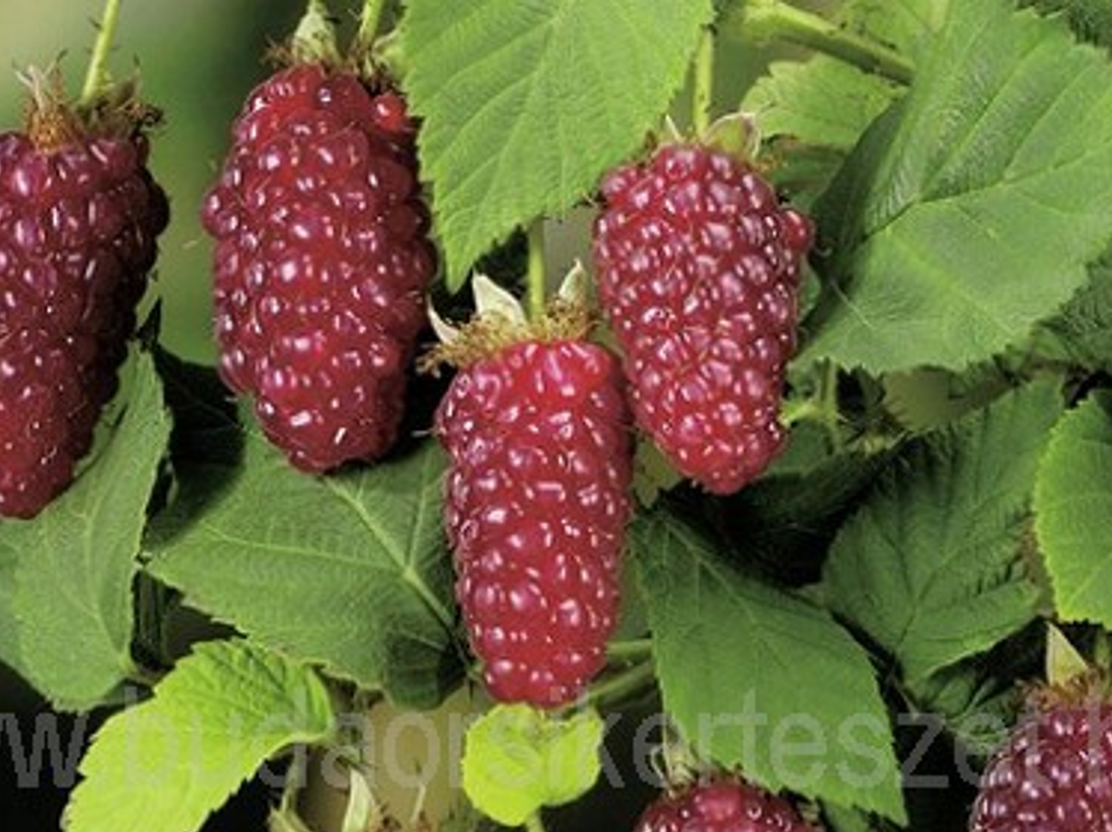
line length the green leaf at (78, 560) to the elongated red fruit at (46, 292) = 3.5 centimetres
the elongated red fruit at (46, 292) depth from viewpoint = 55.2 centimetres
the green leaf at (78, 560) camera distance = 57.6 centimetres
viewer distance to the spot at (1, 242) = 55.3 centimetres
